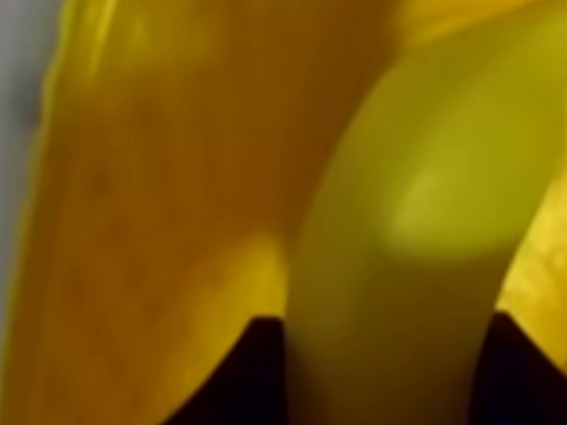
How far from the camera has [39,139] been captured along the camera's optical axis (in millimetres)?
260

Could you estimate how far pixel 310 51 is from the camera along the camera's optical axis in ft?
0.754

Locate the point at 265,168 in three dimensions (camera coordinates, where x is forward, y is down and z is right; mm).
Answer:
(235, -14, -5)

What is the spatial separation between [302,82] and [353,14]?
26mm

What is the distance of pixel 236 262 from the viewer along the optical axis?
0.241m

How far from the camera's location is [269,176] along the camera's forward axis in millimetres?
236

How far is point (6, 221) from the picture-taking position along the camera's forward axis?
27.1cm

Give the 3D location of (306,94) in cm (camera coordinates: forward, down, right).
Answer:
(23.3, -3.7, 0.7)

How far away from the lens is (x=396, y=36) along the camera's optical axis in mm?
224

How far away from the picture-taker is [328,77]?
0.232 meters

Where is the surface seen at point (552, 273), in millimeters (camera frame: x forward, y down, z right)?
(225, 20, 84)

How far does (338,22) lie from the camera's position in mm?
227

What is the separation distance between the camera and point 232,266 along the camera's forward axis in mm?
241
